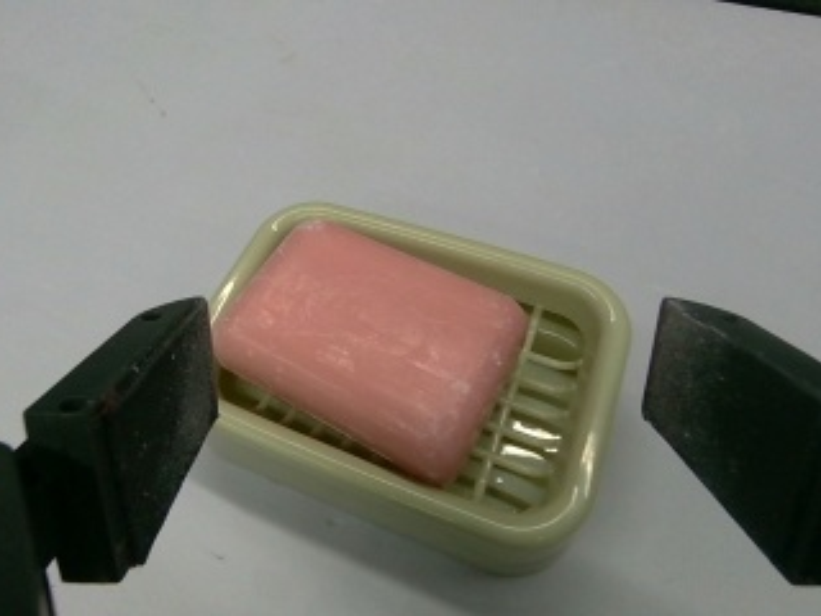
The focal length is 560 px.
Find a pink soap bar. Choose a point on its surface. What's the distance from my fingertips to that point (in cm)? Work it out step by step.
Where the fingertips would meet: pixel (428, 340), depth ≈ 11.2 cm
Pink soap bar: pixel (370, 337), depth ≈ 14.6 cm
Forward = object depth - fingertip depth = 14.6 - 11.2 = 3.4 cm
Right of the fingertips ≈ -1.2 cm
Down from the fingertips ≈ 0.1 cm
Total distance = √(forward² + right² + down²) = √(3.4² + (-1.2)² + 0.1²) = 3.6 cm
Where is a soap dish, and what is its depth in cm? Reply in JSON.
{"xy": [504, 517], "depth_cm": 13.4}
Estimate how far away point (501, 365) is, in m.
0.145
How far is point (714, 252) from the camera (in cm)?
20.7
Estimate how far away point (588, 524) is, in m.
0.160
